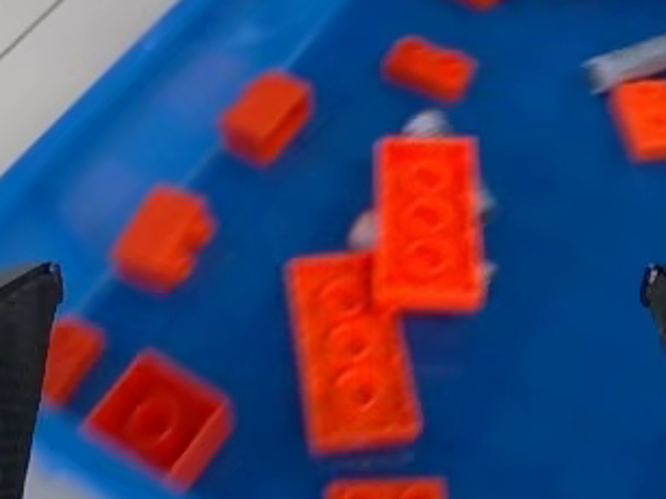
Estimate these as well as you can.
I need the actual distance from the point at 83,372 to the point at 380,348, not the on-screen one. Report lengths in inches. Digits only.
3.5

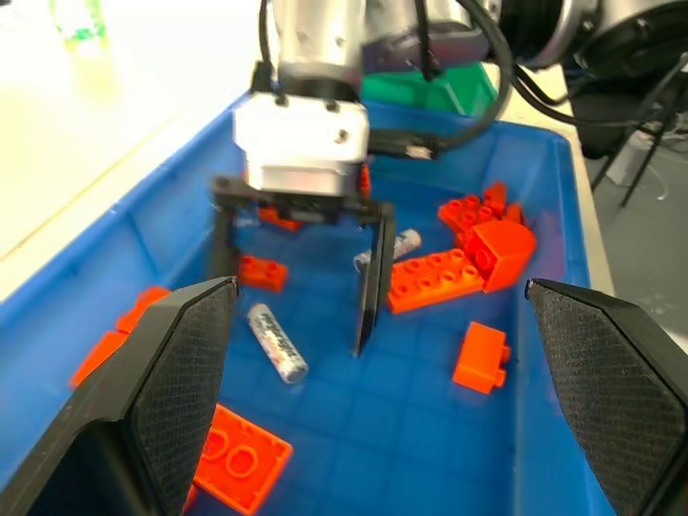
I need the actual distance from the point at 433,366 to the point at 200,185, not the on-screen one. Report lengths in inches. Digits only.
6.9

